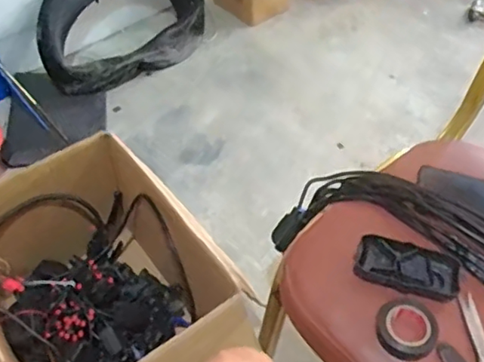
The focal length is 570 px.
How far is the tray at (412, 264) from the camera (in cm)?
63.4
